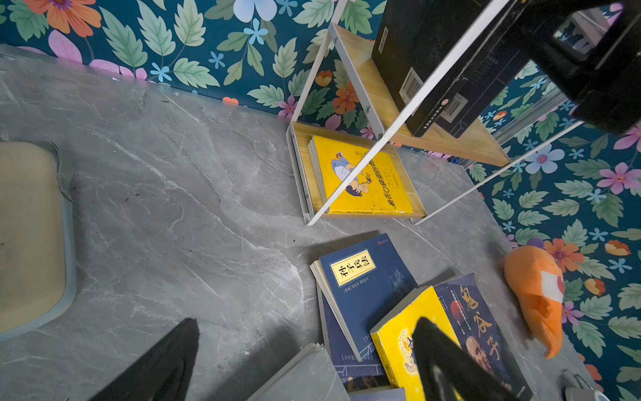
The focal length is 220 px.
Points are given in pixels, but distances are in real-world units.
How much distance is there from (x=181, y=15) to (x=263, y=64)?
0.143 meters

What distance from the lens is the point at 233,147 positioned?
404 millimetres

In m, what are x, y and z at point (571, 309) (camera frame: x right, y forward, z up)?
(0.728, 0.616, -0.275)

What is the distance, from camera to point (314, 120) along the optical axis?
566mm

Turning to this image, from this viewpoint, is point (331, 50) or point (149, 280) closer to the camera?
point (149, 280)

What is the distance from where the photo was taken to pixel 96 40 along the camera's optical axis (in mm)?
354

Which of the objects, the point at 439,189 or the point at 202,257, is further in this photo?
the point at 439,189

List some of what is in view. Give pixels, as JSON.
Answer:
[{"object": "beige case", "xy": [31, 236]}]

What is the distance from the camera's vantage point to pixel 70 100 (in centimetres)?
31.9

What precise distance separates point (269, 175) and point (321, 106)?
23.7 cm

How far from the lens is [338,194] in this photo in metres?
0.312

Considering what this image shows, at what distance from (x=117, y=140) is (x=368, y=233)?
0.434m

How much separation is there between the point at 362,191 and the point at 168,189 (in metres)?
0.315

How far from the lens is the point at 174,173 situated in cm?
33.2

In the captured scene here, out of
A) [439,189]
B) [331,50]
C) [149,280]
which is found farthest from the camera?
[439,189]

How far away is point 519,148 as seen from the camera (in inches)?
28.76

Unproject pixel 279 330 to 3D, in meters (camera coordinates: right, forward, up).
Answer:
(-0.036, 0.291, -0.155)

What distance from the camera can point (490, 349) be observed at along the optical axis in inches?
16.14
